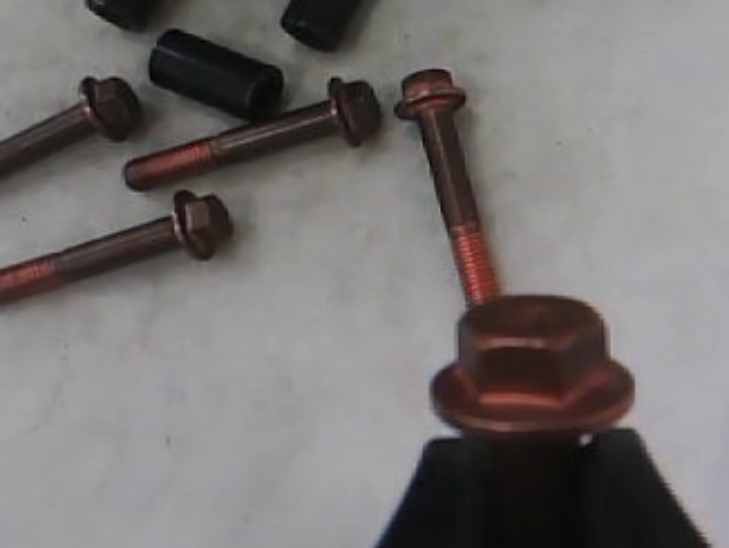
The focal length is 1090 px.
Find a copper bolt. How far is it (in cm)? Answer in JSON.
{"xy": [347, 115], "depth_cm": 30.0}
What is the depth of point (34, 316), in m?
0.310
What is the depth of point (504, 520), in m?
0.104
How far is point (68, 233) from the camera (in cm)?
31.6
